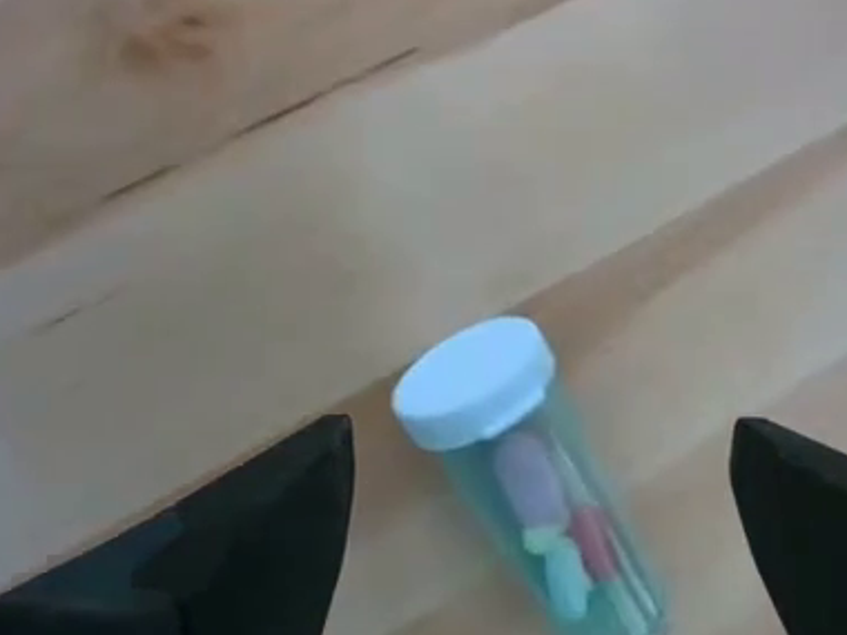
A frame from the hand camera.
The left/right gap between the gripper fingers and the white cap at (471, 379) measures 0.012 meters left.
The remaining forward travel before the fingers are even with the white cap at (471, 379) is 0.006 meters.
